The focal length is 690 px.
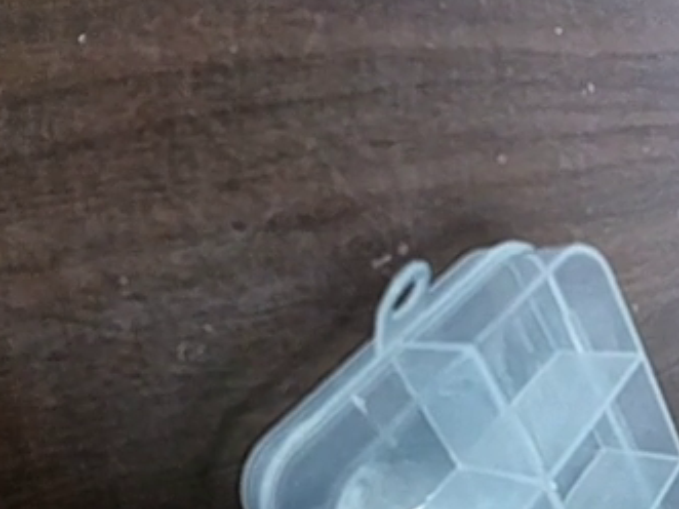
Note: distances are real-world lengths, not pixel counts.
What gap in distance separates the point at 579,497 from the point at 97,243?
0.273ft

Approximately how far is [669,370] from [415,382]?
8.6 centimetres

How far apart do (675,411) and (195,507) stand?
11.7 cm

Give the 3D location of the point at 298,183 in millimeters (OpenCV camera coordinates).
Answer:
(-6, -10, 100)

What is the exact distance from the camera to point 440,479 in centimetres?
9.3

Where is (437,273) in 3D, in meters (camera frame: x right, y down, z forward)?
(0.016, 0.003, 0.113)

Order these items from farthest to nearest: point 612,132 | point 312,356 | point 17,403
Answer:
point 612,132
point 312,356
point 17,403

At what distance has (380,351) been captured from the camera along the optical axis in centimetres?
9.7

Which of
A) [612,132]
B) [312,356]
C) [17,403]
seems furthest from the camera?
[612,132]

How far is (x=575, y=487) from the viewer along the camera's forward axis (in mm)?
103

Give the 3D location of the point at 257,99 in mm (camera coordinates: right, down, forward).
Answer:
(-12, -22, 98)

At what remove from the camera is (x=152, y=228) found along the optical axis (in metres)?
0.09

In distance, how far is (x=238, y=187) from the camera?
95mm

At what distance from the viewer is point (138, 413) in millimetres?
84

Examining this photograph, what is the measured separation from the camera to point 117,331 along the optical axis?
84 millimetres

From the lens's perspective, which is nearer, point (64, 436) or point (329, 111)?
point (64, 436)

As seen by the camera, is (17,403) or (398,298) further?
(398,298)

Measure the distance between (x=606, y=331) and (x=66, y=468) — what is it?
83mm

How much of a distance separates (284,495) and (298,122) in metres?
0.05

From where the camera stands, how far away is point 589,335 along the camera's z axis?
0.10 meters

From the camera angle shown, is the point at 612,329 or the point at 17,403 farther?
the point at 612,329

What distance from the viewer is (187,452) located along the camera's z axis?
0.09 metres

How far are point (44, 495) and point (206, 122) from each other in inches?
2.06
